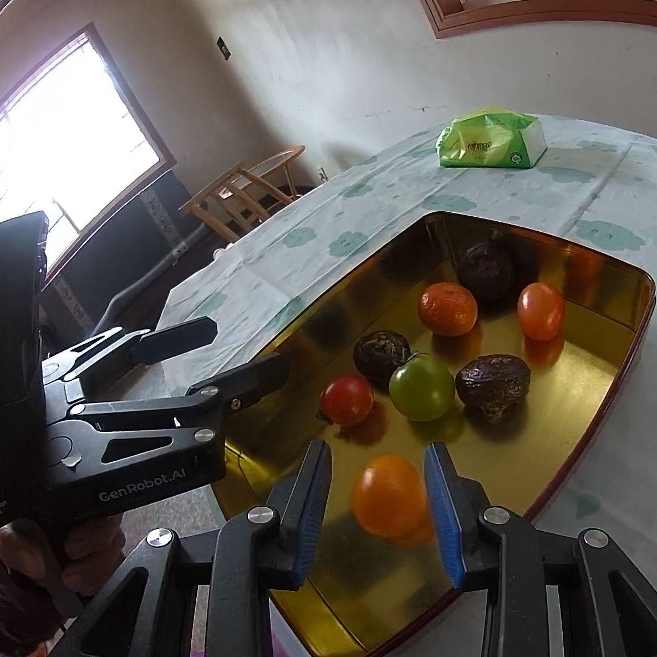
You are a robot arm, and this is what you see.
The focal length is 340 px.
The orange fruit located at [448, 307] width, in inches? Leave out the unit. 1.5
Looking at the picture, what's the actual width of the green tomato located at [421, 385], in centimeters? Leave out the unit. 3.4
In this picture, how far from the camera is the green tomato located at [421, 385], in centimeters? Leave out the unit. 17.3
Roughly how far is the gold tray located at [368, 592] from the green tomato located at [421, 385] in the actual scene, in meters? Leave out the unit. 0.110
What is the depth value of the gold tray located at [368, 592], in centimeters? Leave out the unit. 14.0
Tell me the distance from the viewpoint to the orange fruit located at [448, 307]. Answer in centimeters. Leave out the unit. 20.2
